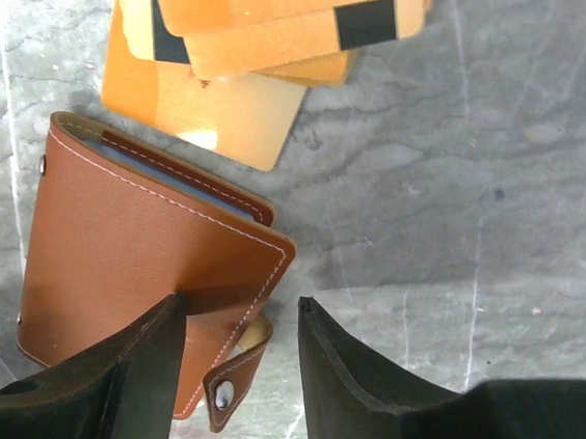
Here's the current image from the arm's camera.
Input: Which side edge, right or left, could the tan-brown leather folding card holder seen at 149,230 reach with the shorter sideways trip?
Output: left
Input: Ranked by vertical place in the image, with rank 1 nearest the top edge, which of the orange-gold card seen at 231,113 or the metal snap stud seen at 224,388 has the higher-numbered rank?
Output: the metal snap stud
Input: If the photo were a map with north at the top, would the orange-gold card seen at 231,113 be north of the metal snap stud?
Output: yes
